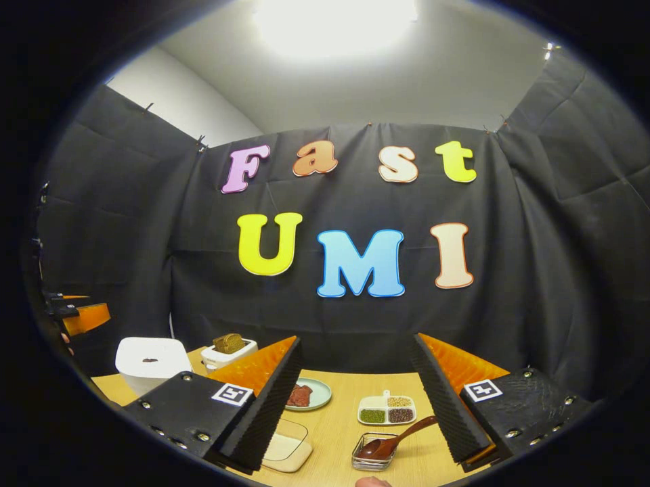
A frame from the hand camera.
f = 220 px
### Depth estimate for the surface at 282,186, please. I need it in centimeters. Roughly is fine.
101

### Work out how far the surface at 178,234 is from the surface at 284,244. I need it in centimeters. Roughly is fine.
68

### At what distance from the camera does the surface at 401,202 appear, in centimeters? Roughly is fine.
87

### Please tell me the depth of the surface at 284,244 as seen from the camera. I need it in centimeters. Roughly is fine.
93

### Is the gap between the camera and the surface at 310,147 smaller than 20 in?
no

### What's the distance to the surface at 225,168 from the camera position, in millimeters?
1093

